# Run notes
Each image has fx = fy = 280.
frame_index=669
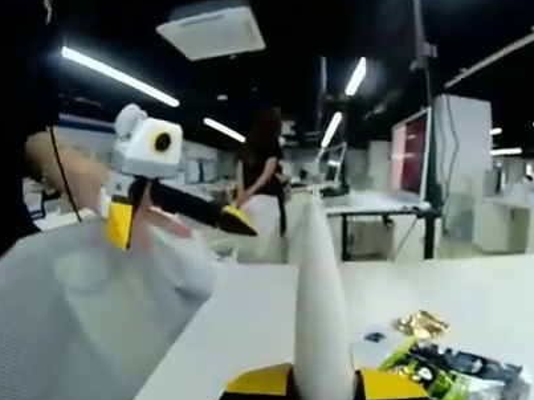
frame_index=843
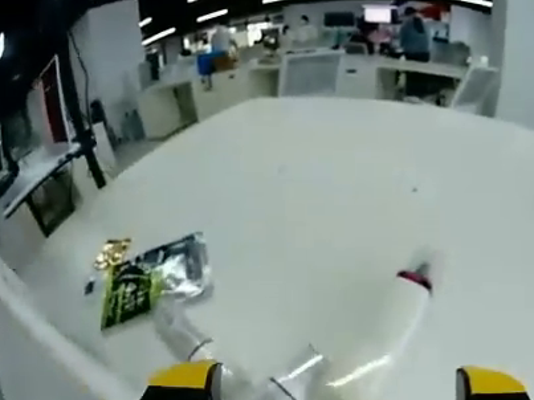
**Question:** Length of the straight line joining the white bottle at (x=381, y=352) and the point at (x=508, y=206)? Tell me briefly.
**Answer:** About 0.34 metres, straight-line.

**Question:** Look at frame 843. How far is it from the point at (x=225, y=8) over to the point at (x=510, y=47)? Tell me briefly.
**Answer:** Best guess: 4.95 metres.

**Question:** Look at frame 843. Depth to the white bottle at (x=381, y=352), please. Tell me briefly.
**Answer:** I'd estimate 0.17 metres.

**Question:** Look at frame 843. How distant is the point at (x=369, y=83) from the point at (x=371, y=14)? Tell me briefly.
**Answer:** ~3.04 metres

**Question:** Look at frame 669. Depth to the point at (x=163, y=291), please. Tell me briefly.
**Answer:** Roughly 0.37 metres from the viewpoint.

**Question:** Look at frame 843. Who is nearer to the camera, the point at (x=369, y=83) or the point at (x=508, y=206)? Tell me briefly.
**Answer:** The point at (x=508, y=206) is nearer the lens.

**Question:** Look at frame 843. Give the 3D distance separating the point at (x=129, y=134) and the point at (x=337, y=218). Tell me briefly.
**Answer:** That's roughly 4.18 metres.

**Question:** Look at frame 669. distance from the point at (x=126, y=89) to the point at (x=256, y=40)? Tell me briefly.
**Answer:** Around 2.78 metres.

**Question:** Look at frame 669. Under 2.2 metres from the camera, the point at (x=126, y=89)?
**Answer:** no

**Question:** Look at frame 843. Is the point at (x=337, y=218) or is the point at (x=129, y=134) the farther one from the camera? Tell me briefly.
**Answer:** The farther one is the point at (x=129, y=134).

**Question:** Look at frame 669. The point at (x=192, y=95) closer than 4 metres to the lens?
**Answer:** no

